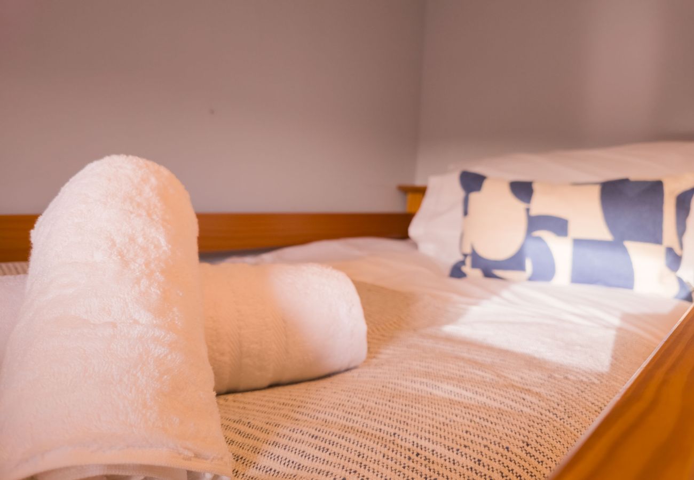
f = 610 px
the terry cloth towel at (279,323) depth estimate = 25.1 in
